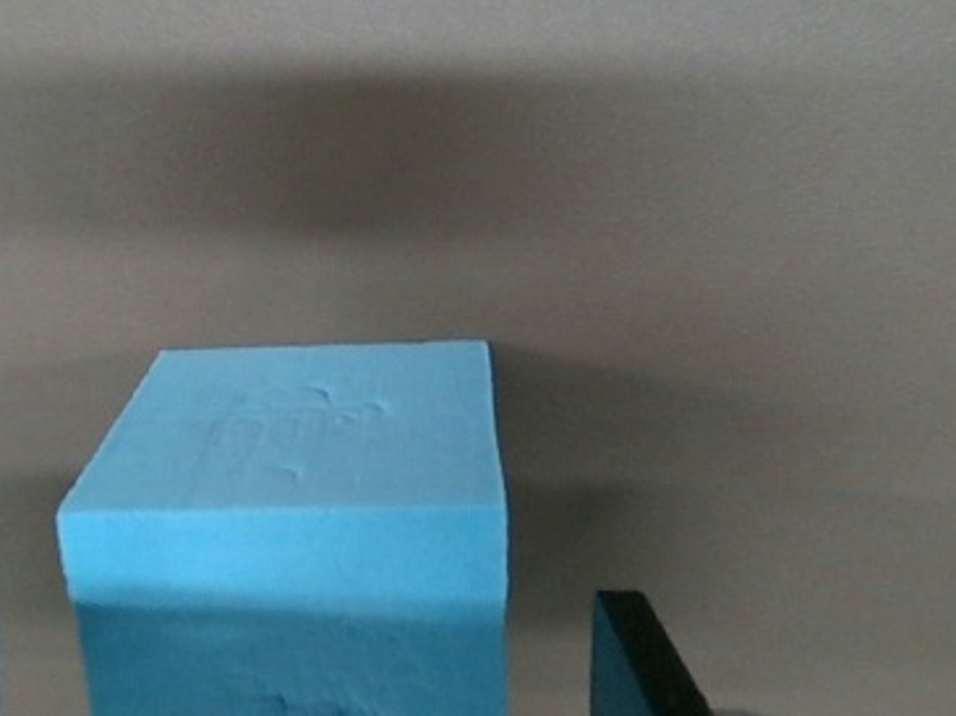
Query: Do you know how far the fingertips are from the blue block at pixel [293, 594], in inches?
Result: Roughly 1.4 inches.
